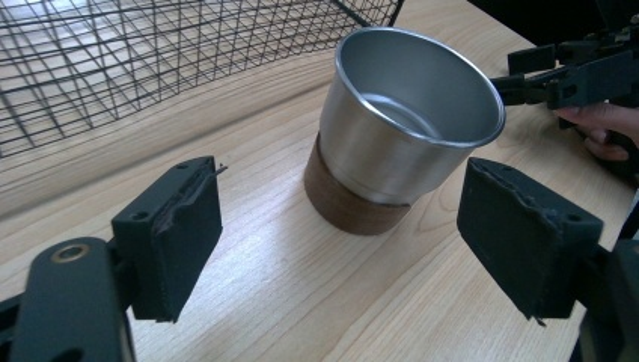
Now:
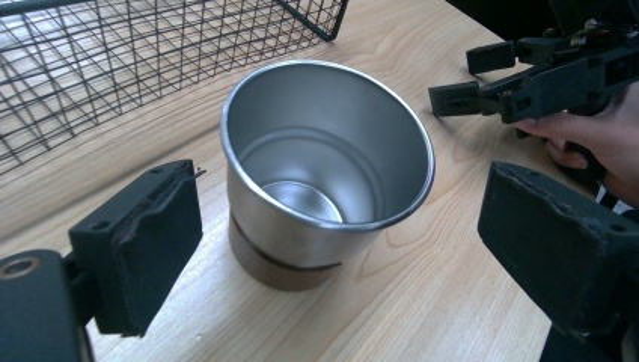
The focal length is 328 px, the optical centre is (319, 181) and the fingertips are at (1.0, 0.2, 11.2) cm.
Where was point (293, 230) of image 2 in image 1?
[393, 147]
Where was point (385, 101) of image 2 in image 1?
[458, 68]
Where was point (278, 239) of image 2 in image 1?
[372, 163]
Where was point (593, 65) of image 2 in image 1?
[637, 57]
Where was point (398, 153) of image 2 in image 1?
[465, 113]
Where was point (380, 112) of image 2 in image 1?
[451, 78]
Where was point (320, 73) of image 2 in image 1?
[402, 40]
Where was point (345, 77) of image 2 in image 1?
[424, 46]
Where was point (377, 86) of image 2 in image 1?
[453, 55]
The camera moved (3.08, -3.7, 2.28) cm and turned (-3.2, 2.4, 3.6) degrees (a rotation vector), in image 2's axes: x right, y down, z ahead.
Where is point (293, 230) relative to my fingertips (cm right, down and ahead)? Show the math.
In image 1: (393, 147)
Lens distortion: small
Corrected for the turn = (393, 147) rotated by (3.2, -2.4, -3.6) degrees = (376, 125)
Disparity in y = 125 - 230 = -105 px
Pixels from centre = 125 - 181 = -56 px
Depth = (focal length * move down - pixels from centre * move ahead) / disparity = (328 * (-3.7) - (-56) * 2.28) / (-105) = (-1213.6 - (-127.68)) / (-105) = -1085.92 / (-105) = 10.3 cm
Right of the camera = (x - centre x) * depth / focal length = (293 - 319) * 10.3 / 328 = -0.8 cm
Down from the camera = (y - centre y) * depth / focal length = (230 - 181) * 10.3 / 328 = 1.5 cm
From the fingertips = (right, down, depth) - fingertips = (-0.8, 1.5, 10.3) - (1.0, 0.2, 11.2) = (-1.8, 1.3, -0.9) cm
Is that point where the fingertips would close? maybe
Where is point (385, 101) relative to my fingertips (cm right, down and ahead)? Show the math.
In image 1: (458, 68)
Lens distortion: small
Corrected for the turn = (458, 68) rotated by (3.2, -2.4, -3.6) degrees = (437, 41)
Disparity in y = 41 - 101 = -60 px
Pixels from centre = 41 - 181 = -140 px
Depth = (focal length * move down - pixels from centre * move ahead) / disparity = (328 * (-3.7) - (-140) * 2.28) / (-60) = (-1213.6 - (-319.2)) / (-60) = -894.4 / (-60) = 14.9 cm
Right of the camera = (x - centre x) * depth / focal length = (385 - 319) * 14.9 / 328 = 3.0 cm
Down from the camera = (y - centre y) * depth / focal length = (101 - 181) * 14.9 / 328 = -3.6 cm
From the fingertips = (right, down, depth) - fingertips = (3.0, -3.6, 14.9) - (1.0, 0.2, 11.2) = (2.0, -3.8, 3.7) cm
Is that point where the fingertips would close? no
